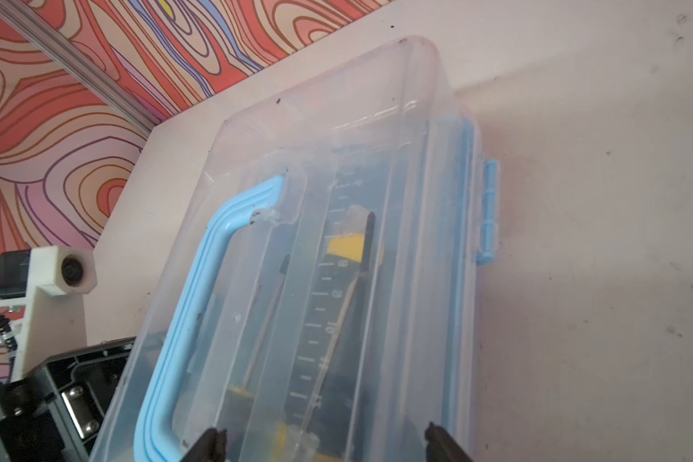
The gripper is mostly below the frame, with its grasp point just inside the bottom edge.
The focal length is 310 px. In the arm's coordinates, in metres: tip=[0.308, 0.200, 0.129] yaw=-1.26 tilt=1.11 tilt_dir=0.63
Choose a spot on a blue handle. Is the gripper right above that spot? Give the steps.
Blue handle: at (157, 445)
Where the gripper would land: (424, 454)
Offset right in the picture ~ -0.093 m
Offset up in the picture ~ 0.004 m
Picture right, in the arm's axes = (cos(yaw), sin(yaw)) = (cos(-1.26), sin(-1.26)) = (0.306, -0.952)
Picture up, in the arm's axes = (-sin(yaw), cos(yaw)) = (0.952, 0.306)
Move = offset right * picture right + offset up * picture up = -0.093 * (0.306, -0.952) + 0.004 * (0.952, 0.306) = (-0.025, 0.090) m
Target = tip + move = (0.308, 0.200) + (-0.025, 0.090) = (0.283, 0.290) m
Distance to move = sqrt((-0.025)**2 + 0.090**2) = 0.093 m
Lined up (within 0.02 m)? 0.093 >= 0.02, so no
